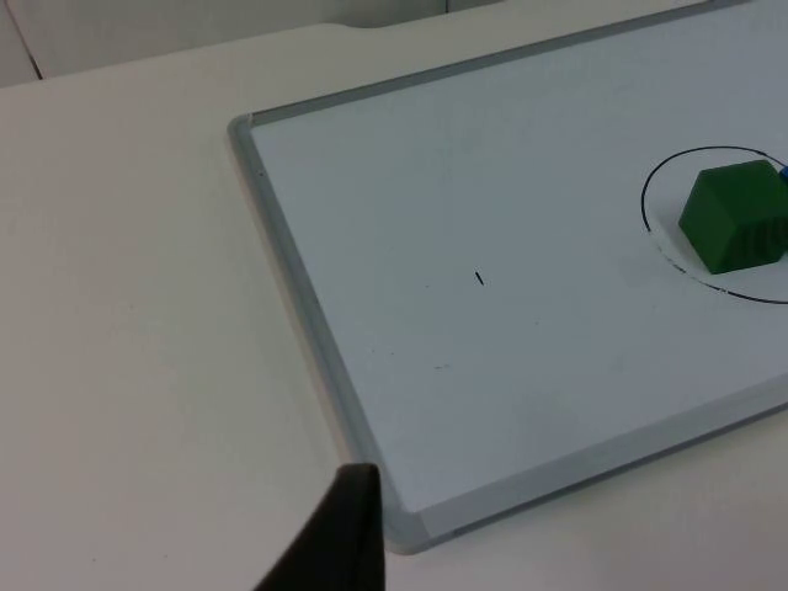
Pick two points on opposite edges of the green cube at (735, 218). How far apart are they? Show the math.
True size ≈ 6.8 cm
Edge pixels: (726, 166), (745, 267)
Size in the image = sqrt((745 - 726)^2 + (267 - 166)^2) = 103 px
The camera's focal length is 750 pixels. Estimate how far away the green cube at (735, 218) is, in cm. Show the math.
Depth = focal length * true size / size in the image = 750 * 6.8 / 103 = 49.5 cm
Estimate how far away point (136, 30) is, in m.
0.680
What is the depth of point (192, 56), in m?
0.703
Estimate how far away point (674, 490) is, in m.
0.414
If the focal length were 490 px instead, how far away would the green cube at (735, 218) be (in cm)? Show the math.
Depth = focal length * true size / size in the image = 490 * 6.8 / 103 = 32.3 cm
